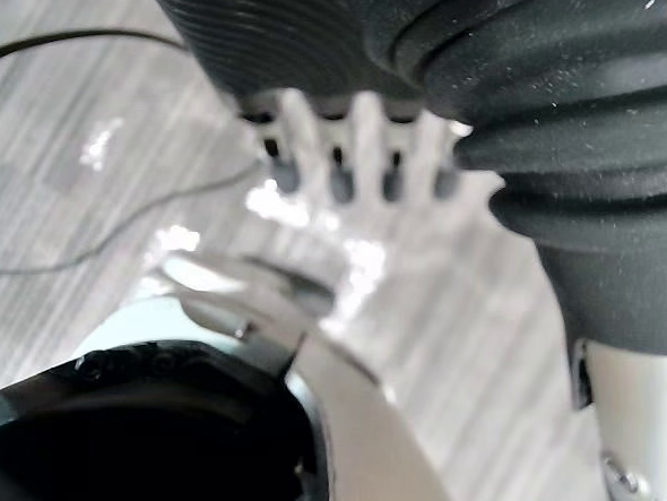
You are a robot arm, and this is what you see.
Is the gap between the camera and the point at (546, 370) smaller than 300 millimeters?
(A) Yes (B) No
B
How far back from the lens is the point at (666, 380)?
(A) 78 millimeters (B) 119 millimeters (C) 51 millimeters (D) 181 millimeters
C
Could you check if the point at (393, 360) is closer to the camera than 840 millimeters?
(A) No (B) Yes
B
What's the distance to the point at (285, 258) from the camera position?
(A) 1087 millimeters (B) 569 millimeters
B
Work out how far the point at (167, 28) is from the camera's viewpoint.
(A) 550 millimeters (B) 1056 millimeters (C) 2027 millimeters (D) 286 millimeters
A
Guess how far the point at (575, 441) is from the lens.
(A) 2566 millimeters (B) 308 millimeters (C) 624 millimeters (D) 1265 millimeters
C
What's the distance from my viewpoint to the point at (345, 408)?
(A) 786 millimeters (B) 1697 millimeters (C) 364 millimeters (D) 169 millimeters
D
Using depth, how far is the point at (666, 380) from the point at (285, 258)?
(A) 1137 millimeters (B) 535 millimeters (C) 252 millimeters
B
